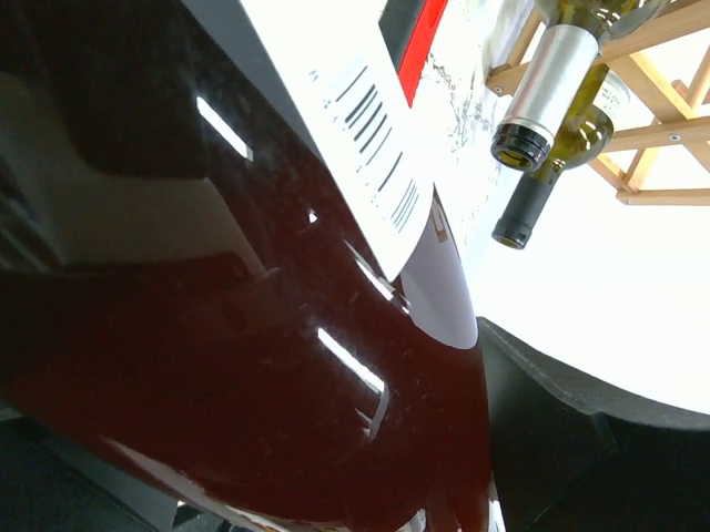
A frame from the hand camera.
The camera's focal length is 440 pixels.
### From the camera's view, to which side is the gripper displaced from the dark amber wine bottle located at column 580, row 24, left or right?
left

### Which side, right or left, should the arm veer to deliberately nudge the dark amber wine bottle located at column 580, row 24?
right

